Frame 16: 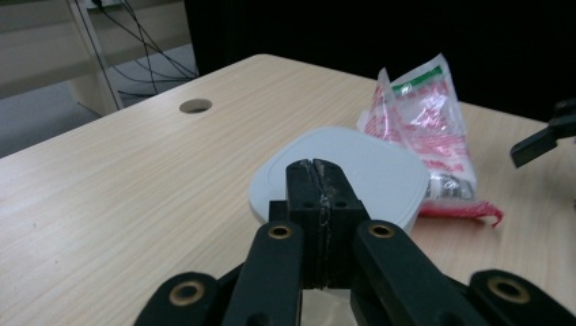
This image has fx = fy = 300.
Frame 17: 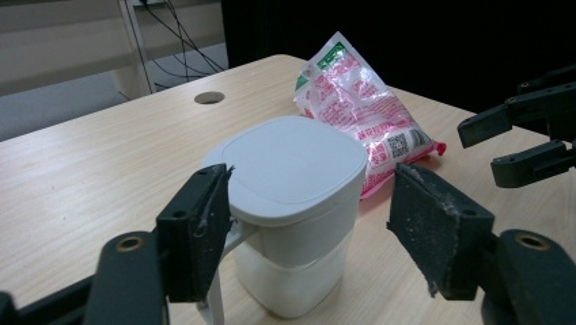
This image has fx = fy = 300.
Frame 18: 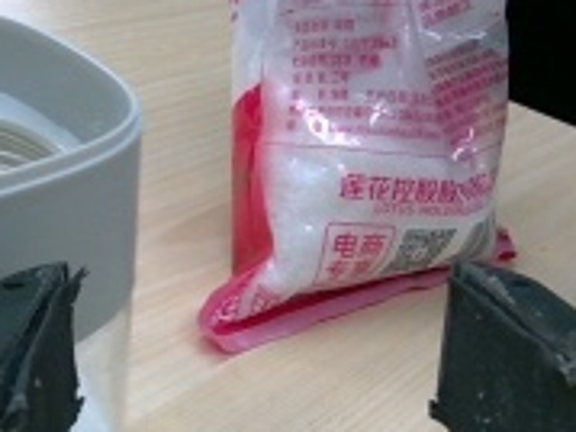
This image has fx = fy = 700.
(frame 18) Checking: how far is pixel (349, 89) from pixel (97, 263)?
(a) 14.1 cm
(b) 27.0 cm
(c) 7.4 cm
(a)

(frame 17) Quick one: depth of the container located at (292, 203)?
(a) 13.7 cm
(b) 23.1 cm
(a)

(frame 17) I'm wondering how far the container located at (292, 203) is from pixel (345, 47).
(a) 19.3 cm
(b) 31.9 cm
(b)

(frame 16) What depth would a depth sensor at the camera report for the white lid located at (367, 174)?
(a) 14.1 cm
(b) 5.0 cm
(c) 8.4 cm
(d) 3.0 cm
(a)

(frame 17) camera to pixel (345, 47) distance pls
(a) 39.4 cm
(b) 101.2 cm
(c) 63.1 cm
(a)

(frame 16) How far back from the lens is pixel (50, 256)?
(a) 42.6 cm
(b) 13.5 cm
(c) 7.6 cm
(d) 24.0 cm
(d)

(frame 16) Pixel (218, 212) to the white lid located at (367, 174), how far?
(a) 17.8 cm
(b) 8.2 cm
(a)

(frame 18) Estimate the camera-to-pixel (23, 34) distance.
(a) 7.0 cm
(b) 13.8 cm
(b)

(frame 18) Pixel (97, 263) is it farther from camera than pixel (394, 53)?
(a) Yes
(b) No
(b)

